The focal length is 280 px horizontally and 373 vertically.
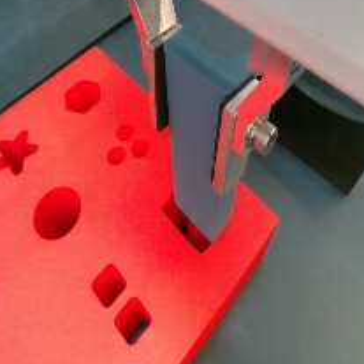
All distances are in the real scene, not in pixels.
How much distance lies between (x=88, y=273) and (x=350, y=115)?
11.57 inches

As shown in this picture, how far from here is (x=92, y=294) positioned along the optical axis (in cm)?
17.7

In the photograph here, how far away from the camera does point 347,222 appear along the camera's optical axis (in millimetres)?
254

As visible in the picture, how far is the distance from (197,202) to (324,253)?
0.138 meters

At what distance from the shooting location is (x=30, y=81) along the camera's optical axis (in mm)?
331

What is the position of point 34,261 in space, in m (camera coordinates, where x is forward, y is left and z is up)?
(0.188, 0.103, -0.042)

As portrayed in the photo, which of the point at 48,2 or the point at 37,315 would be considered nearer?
the point at 37,315

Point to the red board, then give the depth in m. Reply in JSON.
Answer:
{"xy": [64, 264], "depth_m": 0.186}

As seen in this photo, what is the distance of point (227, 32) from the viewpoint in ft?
1.265

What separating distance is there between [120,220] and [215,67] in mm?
116

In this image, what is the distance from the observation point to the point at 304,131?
267 mm

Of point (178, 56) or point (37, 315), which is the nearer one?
point (178, 56)

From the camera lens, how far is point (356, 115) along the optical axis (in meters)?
0.303

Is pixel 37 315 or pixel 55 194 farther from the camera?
pixel 55 194

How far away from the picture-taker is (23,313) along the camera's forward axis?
6.76 inches

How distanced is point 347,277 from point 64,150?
253mm

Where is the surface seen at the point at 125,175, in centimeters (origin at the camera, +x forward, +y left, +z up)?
(21.9, 4.5, 0.4)

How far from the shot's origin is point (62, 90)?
26.4cm
